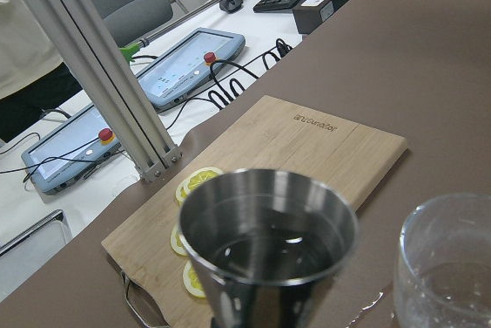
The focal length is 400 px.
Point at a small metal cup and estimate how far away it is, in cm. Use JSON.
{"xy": [267, 235], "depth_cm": 21.5}
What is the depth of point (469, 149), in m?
0.456
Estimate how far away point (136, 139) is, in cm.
57.1
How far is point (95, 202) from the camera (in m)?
0.795
